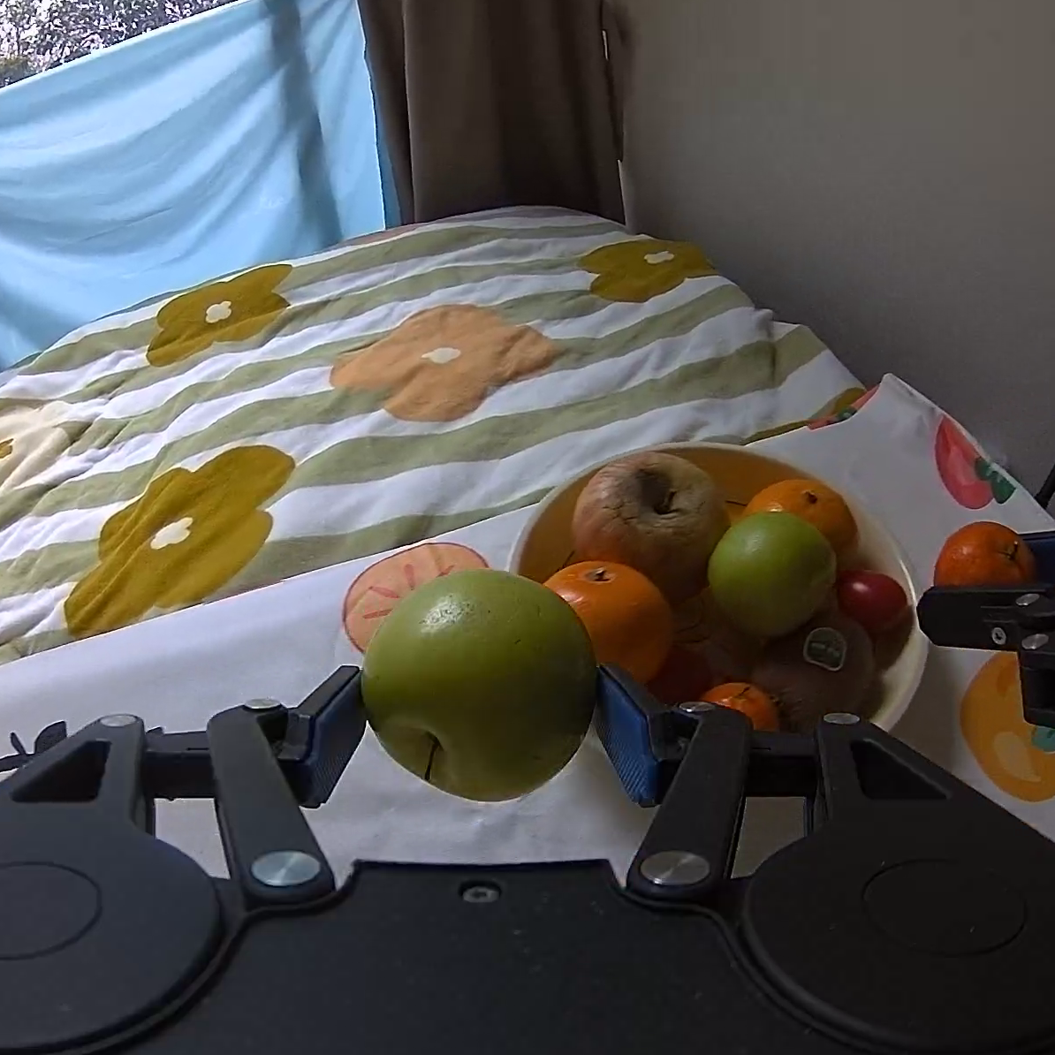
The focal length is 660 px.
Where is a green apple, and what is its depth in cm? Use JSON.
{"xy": [480, 682], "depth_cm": 12.5}
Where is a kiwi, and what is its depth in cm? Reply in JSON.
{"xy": [815, 660], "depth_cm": 23.5}
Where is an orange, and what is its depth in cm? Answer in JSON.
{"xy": [983, 554], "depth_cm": 15.7}
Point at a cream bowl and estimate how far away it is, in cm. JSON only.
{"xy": [904, 669], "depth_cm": 24.0}
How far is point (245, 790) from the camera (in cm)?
7.8
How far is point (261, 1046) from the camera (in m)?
0.038
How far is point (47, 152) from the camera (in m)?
1.033
